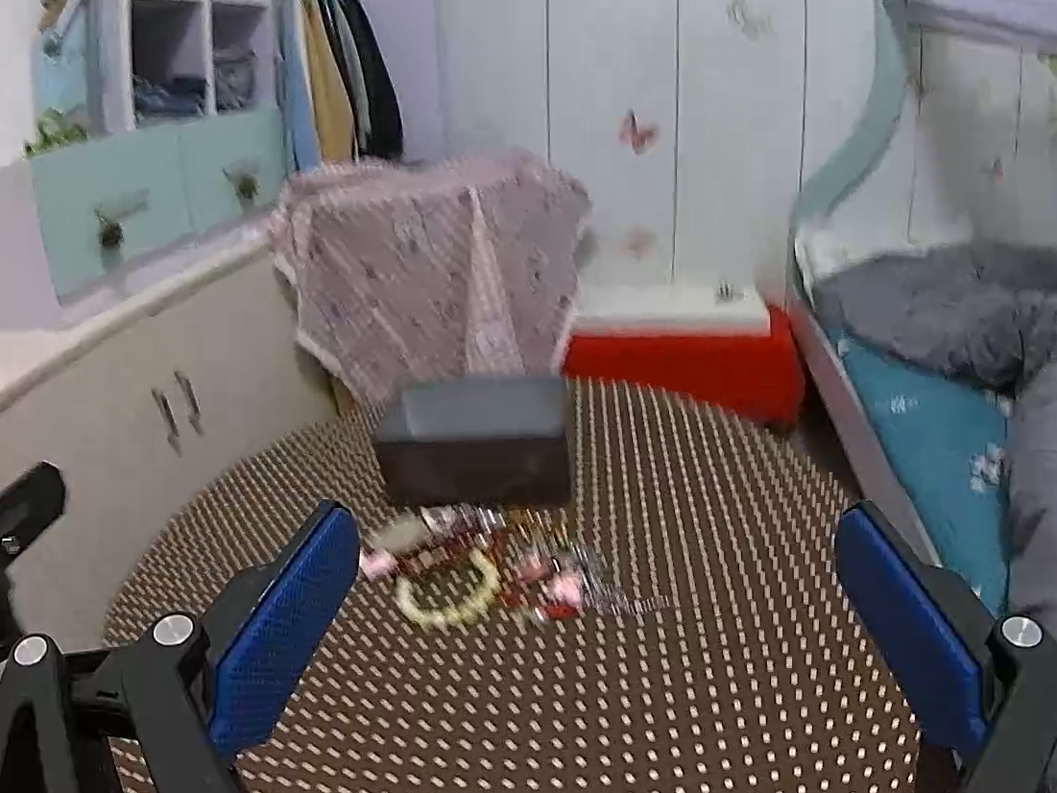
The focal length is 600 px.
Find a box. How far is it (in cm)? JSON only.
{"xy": [477, 451], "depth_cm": 40.6}
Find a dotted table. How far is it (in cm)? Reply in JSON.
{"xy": [578, 754], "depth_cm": 24.1}
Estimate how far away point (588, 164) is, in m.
1.77
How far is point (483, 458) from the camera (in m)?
0.41
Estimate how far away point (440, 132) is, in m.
1.69
